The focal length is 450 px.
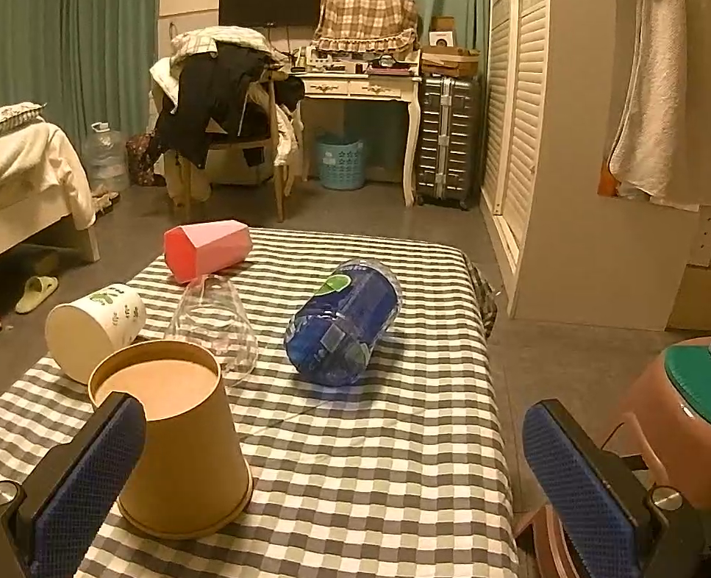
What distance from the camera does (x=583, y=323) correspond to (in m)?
1.400

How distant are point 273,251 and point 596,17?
110.9cm

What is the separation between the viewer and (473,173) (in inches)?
93.56

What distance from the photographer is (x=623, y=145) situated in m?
1.094

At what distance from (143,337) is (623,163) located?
128.3cm

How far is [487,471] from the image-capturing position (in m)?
0.270

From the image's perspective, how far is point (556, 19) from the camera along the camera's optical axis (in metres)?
0.988

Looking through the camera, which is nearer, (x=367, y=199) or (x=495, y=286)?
(x=495, y=286)

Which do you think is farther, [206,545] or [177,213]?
[177,213]

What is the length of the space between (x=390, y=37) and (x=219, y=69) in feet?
3.935

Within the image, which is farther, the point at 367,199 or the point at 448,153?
the point at 367,199

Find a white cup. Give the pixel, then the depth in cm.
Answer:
(94, 329), 30.5 cm

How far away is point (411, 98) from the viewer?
86.25 inches

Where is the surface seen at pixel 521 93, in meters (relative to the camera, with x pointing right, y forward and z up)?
(0.671, 1.607, 0.769)

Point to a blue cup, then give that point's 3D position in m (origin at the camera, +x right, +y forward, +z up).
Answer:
[345, 322], at (-0.007, 0.327, -0.024)

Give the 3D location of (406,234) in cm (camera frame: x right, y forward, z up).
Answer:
(23.3, 206.3, 24.6)

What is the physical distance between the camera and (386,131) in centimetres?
261.7

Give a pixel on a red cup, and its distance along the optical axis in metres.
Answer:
[204, 248], 0.475 metres

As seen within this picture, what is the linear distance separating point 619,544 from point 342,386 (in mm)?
296

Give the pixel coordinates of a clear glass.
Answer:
(216, 322)

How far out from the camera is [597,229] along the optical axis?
1242mm
